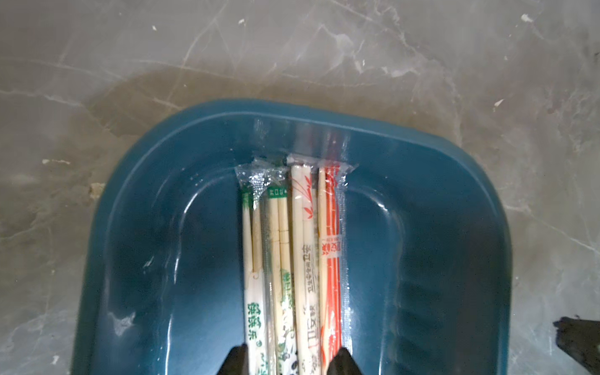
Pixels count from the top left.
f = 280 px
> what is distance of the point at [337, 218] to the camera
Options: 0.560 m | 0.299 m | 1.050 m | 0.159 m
0.159 m
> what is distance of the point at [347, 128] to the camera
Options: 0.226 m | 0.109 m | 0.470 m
0.109 m
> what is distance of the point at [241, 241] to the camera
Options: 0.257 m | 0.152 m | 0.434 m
0.152 m
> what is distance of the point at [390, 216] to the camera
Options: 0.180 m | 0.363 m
0.180 m
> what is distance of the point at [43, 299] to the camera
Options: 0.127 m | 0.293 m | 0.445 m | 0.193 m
0.127 m
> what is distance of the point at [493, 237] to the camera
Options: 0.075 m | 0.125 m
0.125 m
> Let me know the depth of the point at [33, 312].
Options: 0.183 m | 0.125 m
0.125 m
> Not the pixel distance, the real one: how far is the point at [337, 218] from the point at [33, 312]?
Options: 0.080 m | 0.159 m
0.159 m
